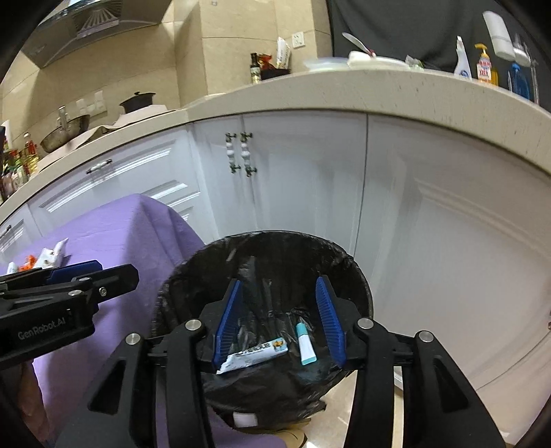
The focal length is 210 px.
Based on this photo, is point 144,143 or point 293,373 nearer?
point 293,373

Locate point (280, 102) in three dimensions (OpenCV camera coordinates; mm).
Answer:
(2, -228, 322)

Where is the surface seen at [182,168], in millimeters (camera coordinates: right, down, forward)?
(-405, -268, 795)

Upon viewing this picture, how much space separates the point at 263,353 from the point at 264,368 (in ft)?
0.086

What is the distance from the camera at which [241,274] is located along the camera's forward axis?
0.346 m

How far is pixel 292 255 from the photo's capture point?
1.109ft

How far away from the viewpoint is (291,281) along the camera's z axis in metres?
0.352

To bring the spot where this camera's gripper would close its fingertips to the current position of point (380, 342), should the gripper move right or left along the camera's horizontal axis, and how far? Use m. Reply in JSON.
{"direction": "right", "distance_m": 0.037}

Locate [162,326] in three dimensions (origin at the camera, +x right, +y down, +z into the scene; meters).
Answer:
(-0.146, 0.118, 0.216)

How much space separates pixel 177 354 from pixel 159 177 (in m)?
0.864

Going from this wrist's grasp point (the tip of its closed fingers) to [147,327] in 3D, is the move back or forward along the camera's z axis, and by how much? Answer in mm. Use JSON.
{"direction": "forward", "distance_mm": 55}

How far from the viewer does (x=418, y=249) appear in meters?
0.265

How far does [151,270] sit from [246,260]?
155 millimetres

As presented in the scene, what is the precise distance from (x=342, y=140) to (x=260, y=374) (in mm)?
384

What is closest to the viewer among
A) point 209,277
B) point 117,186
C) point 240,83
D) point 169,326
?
point 169,326

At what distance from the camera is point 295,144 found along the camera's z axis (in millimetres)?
384

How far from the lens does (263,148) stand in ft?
1.532

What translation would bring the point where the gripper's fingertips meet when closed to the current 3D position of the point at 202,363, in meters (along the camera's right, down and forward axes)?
(-0.027, 0.008, -0.071)

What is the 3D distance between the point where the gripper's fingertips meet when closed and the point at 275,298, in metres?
0.238

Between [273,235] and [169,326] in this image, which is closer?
[169,326]

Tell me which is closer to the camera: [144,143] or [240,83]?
[144,143]

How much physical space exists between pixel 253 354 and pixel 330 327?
0.273m

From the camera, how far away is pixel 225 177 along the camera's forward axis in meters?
0.696

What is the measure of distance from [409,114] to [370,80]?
63 millimetres

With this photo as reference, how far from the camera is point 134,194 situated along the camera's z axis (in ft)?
1.263

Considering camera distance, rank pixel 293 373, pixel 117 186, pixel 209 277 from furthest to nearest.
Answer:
pixel 117 186
pixel 209 277
pixel 293 373

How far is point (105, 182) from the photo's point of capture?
1.929 feet
